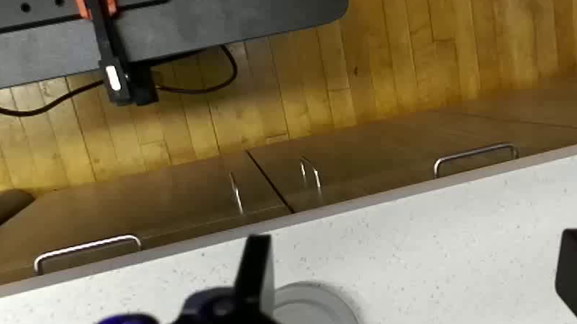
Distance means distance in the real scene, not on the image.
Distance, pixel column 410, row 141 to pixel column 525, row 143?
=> 23.6 cm
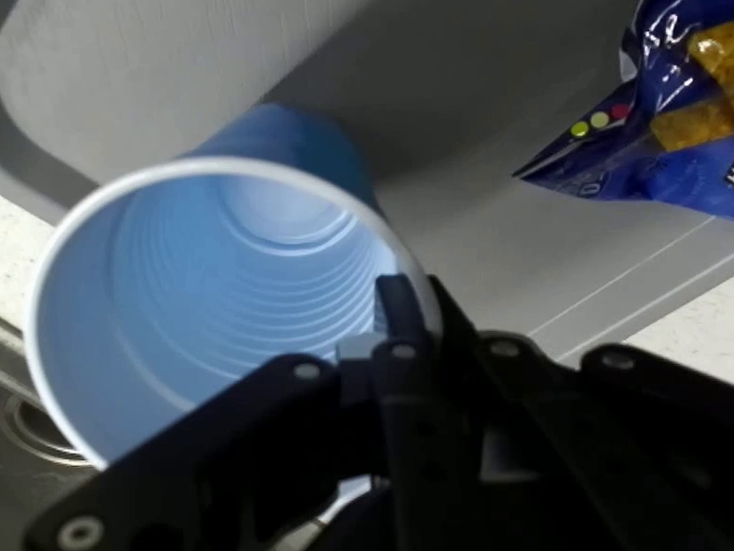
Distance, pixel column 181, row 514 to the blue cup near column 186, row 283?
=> 12.1 cm
